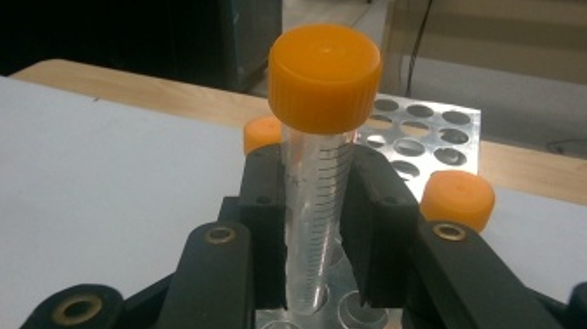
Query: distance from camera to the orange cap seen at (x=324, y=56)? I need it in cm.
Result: 6.0
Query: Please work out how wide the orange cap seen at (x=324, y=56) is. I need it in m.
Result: 0.018
